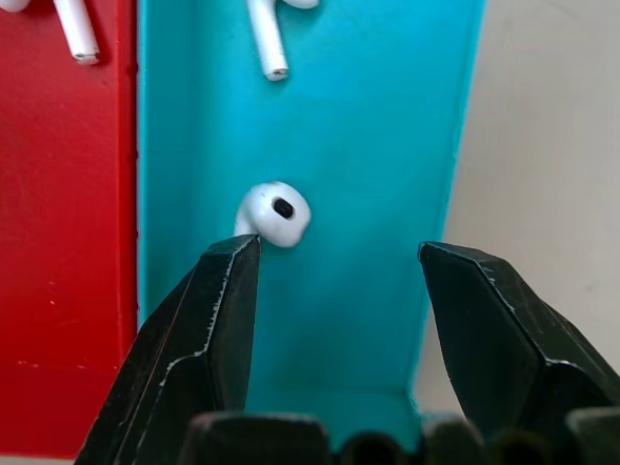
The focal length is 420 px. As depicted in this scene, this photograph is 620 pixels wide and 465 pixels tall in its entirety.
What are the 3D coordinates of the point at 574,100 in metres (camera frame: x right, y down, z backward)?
(0.069, -0.034, -0.107)

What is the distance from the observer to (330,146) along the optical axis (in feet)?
0.359

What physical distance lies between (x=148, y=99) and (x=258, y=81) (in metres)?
0.030

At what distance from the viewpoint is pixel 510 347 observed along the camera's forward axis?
0.067 m

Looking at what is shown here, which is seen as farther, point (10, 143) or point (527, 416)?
point (10, 143)

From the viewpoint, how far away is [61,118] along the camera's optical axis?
0.109 m

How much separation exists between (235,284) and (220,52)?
0.063 metres

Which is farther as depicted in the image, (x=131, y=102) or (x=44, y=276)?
(x=44, y=276)

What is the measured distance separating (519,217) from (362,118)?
50 mm

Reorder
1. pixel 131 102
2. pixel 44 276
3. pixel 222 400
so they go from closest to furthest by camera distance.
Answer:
pixel 222 400 < pixel 131 102 < pixel 44 276

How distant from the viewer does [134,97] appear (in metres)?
0.095

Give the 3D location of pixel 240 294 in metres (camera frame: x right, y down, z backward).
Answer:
(-0.014, 0.012, -0.081)

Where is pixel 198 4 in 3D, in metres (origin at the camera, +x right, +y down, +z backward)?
(-0.028, -0.056, -0.102)

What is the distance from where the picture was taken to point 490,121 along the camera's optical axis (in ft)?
0.347

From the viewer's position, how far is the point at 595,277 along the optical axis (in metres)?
0.120

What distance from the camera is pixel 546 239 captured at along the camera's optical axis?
11.5cm

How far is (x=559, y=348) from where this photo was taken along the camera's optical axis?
6.2cm

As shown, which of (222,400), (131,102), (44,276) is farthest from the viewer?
(44,276)

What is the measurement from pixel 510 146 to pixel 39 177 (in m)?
0.126

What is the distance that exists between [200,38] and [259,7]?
17 mm

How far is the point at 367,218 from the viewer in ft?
0.361
